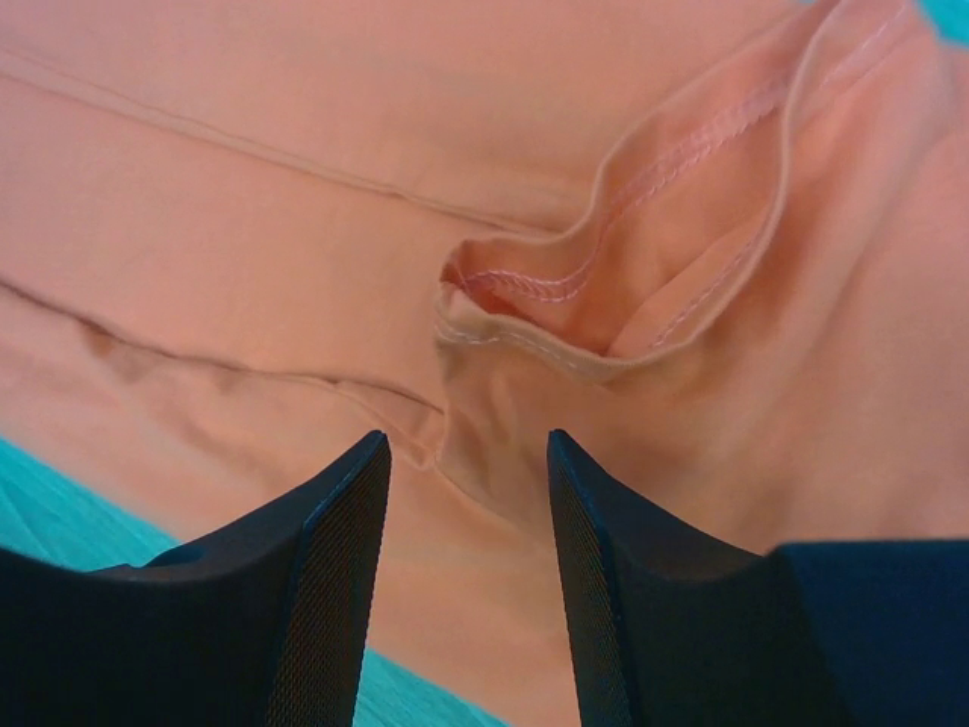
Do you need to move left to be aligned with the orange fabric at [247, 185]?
Yes
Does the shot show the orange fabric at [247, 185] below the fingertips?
No
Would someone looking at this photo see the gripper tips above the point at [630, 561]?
Yes
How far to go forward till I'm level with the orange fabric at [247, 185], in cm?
11.0 centimeters
